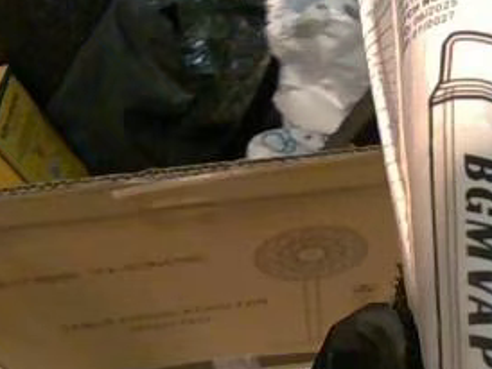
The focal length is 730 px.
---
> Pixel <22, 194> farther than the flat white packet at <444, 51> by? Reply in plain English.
Estimated 0.371 meters.
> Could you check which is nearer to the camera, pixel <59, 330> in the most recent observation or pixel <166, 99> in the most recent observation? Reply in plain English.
Pretty sure it's pixel <166, 99> in the most recent observation.
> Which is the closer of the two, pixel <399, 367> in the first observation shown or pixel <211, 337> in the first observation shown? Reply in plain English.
Should be pixel <399, 367> in the first observation shown.
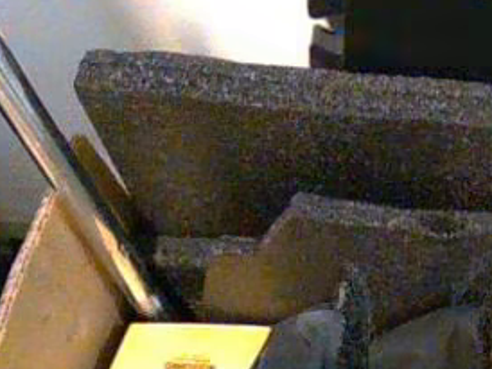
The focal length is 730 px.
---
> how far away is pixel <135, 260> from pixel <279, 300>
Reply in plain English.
They're about 0.084 meters apart.
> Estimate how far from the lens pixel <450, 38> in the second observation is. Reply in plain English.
The depth is 0.285 meters.
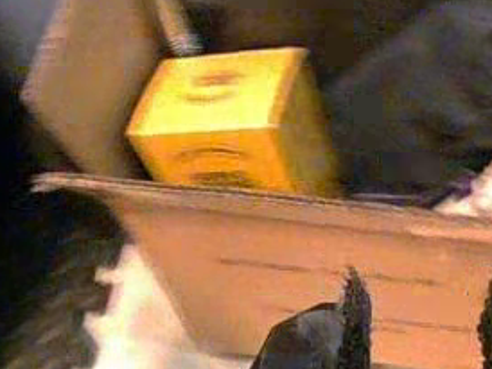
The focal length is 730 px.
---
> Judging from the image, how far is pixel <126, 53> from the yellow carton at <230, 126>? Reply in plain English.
Just about 0.096 meters.
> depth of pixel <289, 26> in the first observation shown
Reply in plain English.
Somewhere near 0.468 meters.
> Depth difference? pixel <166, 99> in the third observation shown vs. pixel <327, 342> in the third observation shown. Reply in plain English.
Around 0.392 meters deeper.
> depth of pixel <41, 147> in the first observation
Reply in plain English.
Approximately 0.532 meters.
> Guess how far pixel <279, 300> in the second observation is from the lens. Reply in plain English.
That's 0.371 meters.
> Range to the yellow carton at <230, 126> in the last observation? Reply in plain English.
The depth is 0.440 meters.
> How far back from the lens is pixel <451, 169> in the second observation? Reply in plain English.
Depth: 0.309 meters.
